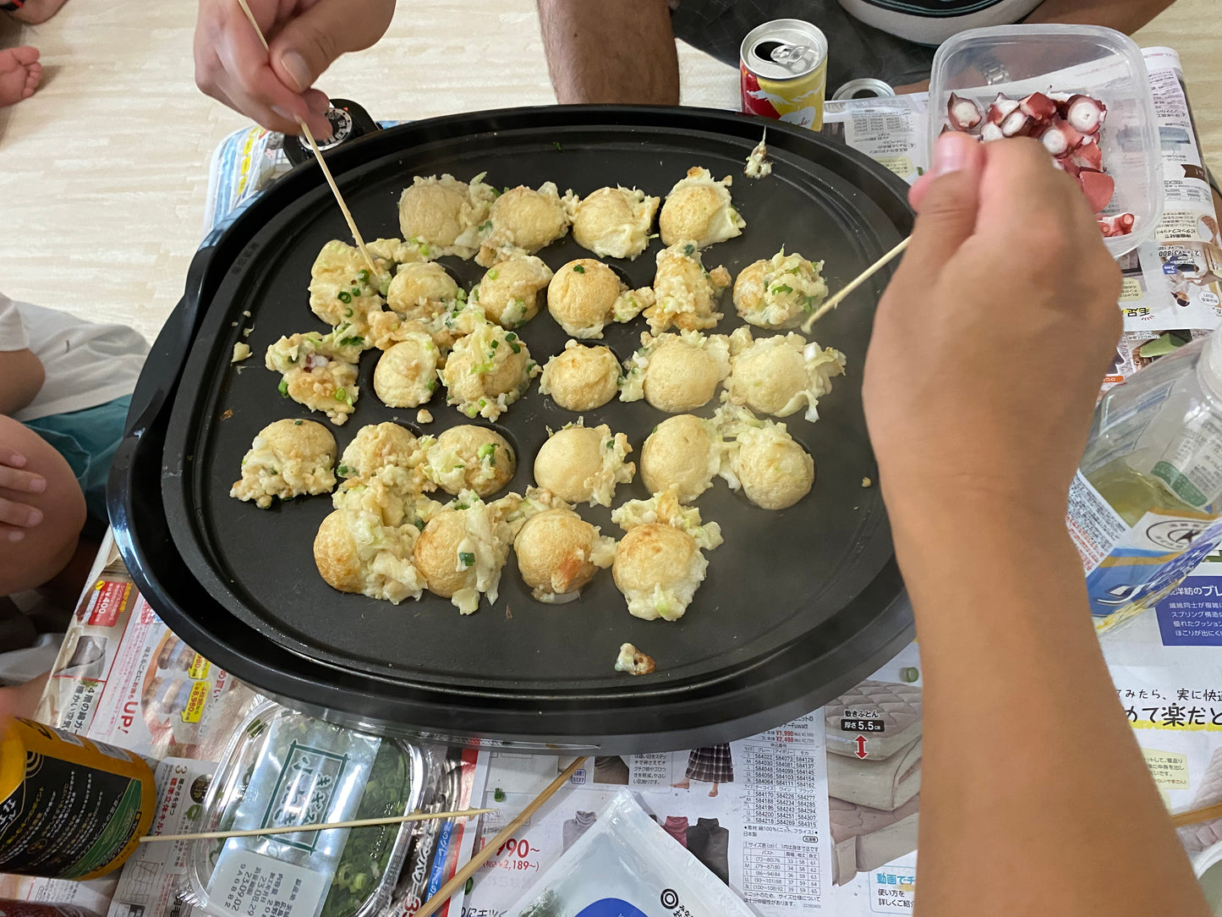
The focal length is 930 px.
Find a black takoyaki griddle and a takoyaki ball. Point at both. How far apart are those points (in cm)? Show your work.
Black takoyaki griddle: at (519, 645), depth ~ 46.8 cm
Takoyaki ball: at (287, 463), depth ~ 51.2 cm
Difference across the image ~ 16.1 cm
Depth difference = 51.2 - 46.8 = 4.4 cm
Distance = sqrt(difference across the image**2 + depth difference**2) = sqrt(16.1**2 + 4.4**2) = 16.7 cm
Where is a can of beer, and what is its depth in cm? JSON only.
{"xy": [785, 72], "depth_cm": 56.6}
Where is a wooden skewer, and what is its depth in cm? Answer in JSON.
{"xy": [319, 826], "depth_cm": 47.0}
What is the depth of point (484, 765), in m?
0.49
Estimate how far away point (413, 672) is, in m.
0.46
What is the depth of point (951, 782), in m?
0.29
